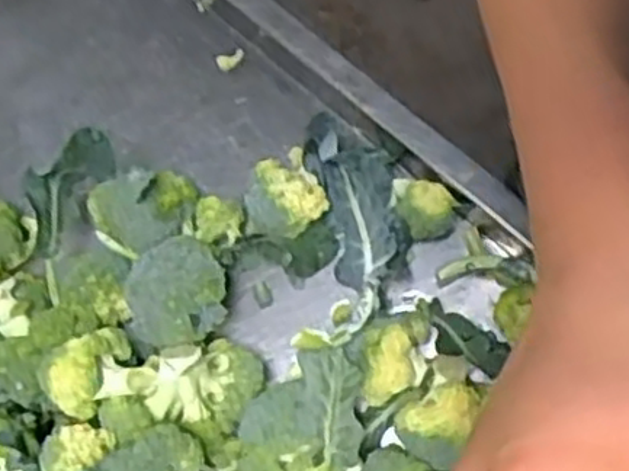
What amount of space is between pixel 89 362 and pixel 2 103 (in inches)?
9.27

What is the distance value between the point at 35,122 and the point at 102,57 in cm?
6.5

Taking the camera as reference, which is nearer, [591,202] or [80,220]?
[591,202]

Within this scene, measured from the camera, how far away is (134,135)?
0.650 meters

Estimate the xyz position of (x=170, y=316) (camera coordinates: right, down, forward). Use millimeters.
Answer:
(-83, 47, 552)

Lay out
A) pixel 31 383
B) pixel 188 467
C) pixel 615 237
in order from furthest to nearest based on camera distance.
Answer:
1. pixel 31 383
2. pixel 188 467
3. pixel 615 237

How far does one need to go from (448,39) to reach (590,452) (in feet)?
4.278

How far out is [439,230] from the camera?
0.586 meters

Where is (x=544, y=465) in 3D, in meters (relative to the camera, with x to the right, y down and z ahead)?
(0.060, 0.061, 0.242)

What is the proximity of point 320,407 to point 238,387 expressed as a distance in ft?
0.185

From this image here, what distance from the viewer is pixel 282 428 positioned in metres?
0.524

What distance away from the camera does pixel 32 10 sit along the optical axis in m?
0.678

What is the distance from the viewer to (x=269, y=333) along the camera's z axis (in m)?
0.602

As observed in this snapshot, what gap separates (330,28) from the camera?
5.041ft

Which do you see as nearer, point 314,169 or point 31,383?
point 31,383

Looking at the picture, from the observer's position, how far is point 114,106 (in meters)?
0.657

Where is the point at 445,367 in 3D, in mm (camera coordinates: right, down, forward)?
(78, 78, 550)

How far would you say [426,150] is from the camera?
58.7cm

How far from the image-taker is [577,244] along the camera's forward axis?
278mm

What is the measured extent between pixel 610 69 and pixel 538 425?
0.413 feet

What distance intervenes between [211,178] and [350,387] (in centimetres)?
18.0

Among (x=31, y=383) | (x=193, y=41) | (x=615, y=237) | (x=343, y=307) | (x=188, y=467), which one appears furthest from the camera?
(x=193, y=41)

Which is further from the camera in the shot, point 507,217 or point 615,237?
point 507,217
